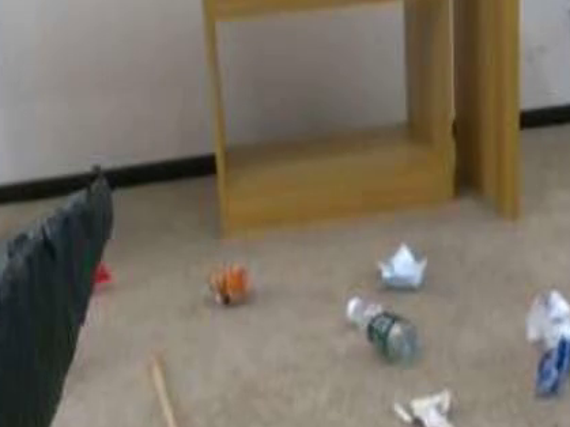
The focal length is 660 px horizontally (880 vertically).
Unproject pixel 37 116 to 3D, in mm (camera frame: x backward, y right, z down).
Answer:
(-1989, -729, -217)

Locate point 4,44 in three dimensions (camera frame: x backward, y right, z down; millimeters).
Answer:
(-1948, -807, -369)

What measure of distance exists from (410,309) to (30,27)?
1338mm

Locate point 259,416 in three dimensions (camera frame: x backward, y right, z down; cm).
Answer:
(-98.0, -3.6, 22.7)

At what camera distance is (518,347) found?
1047 millimetres

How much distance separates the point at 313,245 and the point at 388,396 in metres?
0.545

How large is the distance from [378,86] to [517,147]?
2.148ft

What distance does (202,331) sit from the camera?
121.5 cm

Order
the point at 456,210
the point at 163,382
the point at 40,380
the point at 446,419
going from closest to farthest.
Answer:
the point at 40,380 → the point at 446,419 → the point at 163,382 → the point at 456,210

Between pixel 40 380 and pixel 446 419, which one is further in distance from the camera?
pixel 446 419

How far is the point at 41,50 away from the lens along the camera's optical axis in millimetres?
1959

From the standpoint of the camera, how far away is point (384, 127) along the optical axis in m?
1.926

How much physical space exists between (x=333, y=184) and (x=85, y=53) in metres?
0.851

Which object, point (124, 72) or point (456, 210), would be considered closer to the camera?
point (456, 210)

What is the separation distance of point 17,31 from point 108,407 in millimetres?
1199

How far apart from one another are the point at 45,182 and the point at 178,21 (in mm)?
540

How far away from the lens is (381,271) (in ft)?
4.292

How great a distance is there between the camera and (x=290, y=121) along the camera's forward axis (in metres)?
2.046

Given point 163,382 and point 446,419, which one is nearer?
point 446,419

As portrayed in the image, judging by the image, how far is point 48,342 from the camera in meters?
0.086

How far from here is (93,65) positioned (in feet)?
6.489

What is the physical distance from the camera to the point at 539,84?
2096mm

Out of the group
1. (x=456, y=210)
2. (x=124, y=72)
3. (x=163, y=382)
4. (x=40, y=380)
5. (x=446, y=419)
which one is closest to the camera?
(x=40, y=380)
